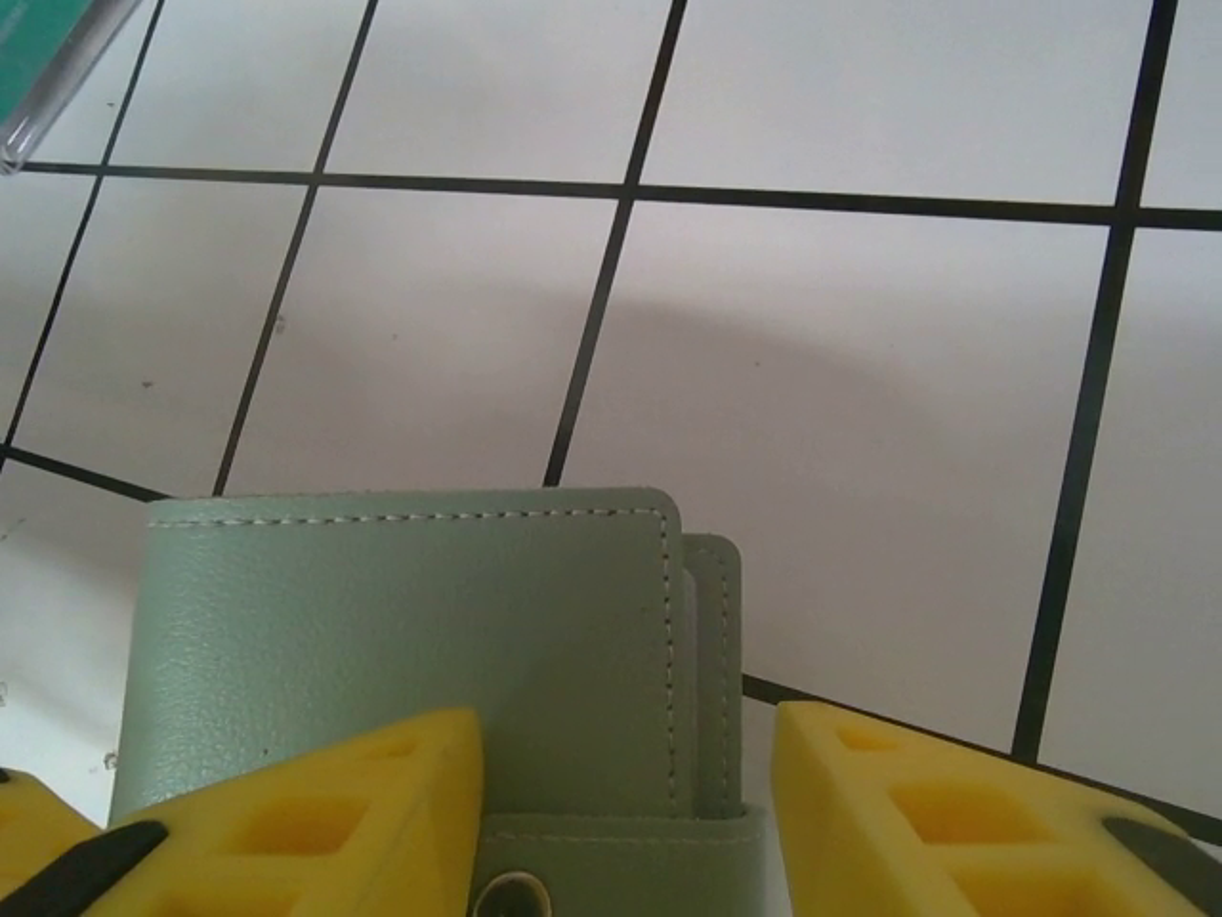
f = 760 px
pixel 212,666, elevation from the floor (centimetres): 8.2
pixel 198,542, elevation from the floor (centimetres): 8.5
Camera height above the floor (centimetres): 15.0
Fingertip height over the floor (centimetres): 5.7
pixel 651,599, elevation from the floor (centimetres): 6.2
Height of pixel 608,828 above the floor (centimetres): 6.4
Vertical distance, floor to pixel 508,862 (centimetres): 6.8
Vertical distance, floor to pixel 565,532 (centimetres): 6.6
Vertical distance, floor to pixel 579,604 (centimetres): 6.5
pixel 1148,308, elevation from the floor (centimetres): 0.0
